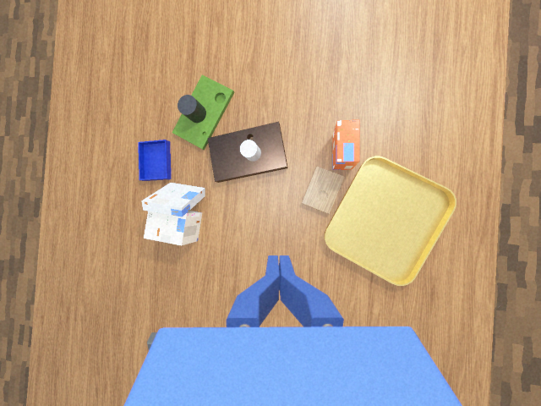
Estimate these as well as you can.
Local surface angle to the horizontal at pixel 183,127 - 0 deg
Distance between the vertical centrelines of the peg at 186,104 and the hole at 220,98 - 6.0 cm
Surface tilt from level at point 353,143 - 0 deg
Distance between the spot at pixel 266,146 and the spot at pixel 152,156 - 26.6 cm
